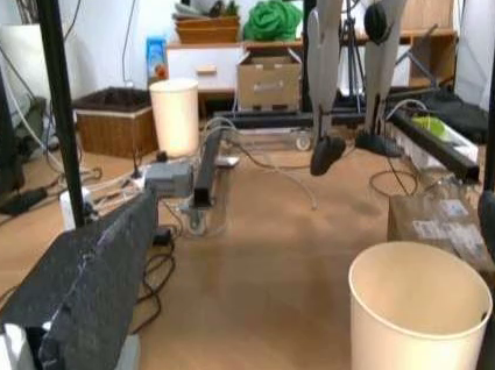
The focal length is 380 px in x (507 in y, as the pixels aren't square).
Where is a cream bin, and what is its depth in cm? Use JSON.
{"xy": [416, 340], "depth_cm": 53.0}
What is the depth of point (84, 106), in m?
1.940
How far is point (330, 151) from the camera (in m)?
1.212
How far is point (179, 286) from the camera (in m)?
1.093
